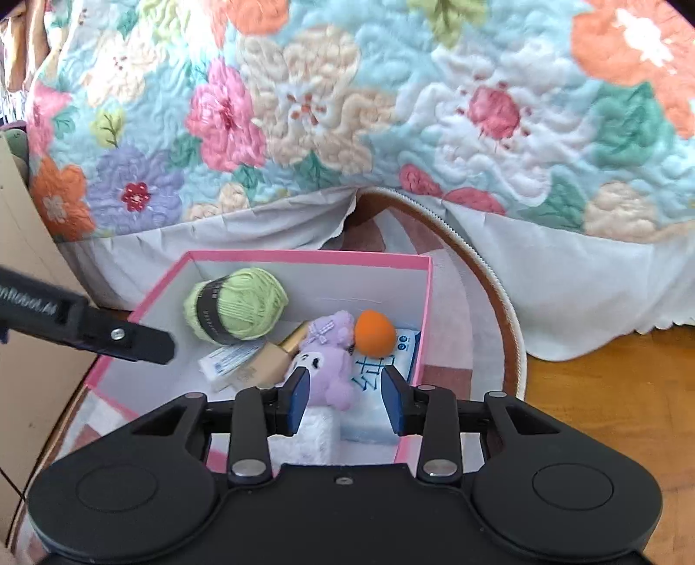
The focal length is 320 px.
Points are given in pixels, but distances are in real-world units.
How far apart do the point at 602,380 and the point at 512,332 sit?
0.135 metres

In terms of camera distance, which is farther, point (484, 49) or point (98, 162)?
point (98, 162)

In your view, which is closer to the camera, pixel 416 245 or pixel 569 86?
pixel 569 86

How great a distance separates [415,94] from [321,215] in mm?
227

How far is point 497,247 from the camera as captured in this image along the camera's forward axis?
26.3 centimetres

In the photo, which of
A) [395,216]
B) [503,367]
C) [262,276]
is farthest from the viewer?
[395,216]

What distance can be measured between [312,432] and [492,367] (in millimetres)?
184

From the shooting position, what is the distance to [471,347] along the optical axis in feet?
1.031

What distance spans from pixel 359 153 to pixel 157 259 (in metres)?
0.334

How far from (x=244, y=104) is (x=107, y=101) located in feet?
0.778

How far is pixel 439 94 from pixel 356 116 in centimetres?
7.3

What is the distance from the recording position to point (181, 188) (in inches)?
15.24

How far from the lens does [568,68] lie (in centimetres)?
12.1

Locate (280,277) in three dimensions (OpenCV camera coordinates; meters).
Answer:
(-0.069, -0.025, 0.342)

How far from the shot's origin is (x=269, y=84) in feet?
0.792

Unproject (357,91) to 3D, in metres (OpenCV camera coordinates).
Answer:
(0.010, -0.166, 0.216)

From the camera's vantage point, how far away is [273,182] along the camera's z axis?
0.366 metres

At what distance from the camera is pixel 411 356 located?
303 millimetres

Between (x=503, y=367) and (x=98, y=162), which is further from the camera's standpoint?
(x=98, y=162)

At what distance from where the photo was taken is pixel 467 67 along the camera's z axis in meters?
0.168

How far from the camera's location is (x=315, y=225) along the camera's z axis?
0.430 meters

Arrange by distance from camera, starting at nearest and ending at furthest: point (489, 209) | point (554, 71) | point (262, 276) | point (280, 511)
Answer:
point (280, 511) < point (554, 71) < point (489, 209) < point (262, 276)

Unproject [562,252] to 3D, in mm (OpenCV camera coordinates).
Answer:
(179, -40, 222)
